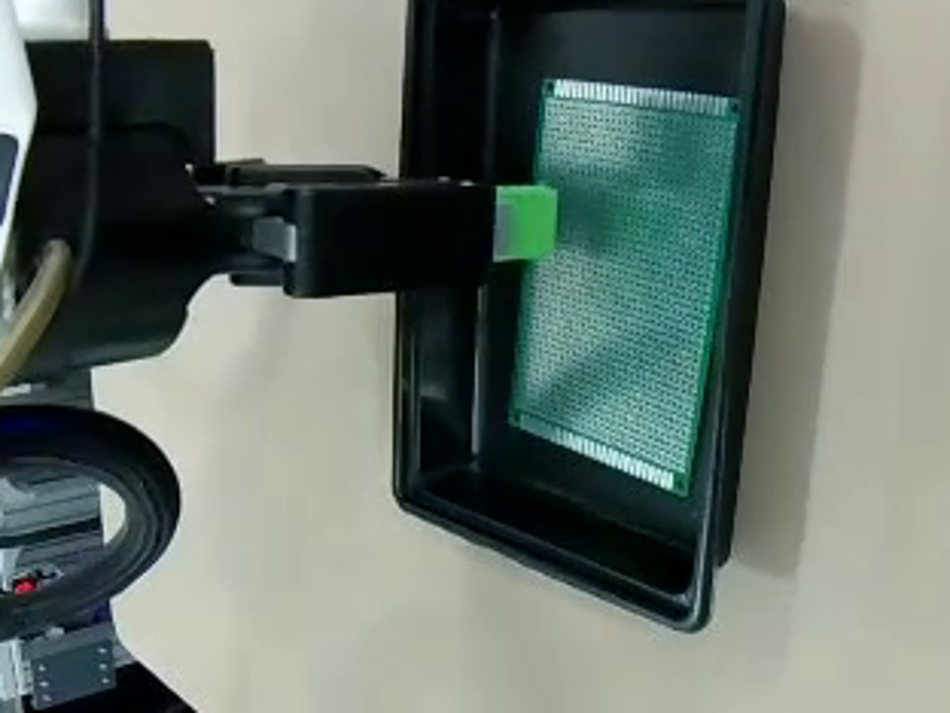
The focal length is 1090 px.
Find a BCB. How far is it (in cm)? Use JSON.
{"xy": [628, 281], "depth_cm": 33.2}
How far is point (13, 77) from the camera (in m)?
0.191
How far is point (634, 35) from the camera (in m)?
0.309
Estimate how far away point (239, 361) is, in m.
0.512
